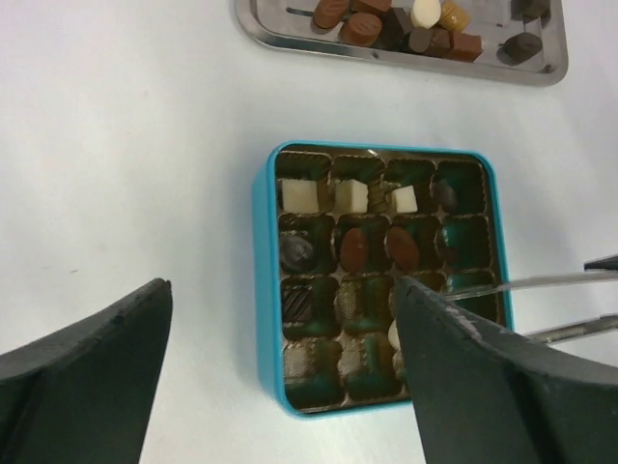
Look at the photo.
The metal tray at (x=495, y=24) doesn't move. Which way, right or left, does the chocolate at (x=361, y=26) need to travel in the image to reach it?
Right.
moving the gripper 630 millimeters forward: do the fingertips end up past the chocolate at (x=361, y=26)?
Yes.
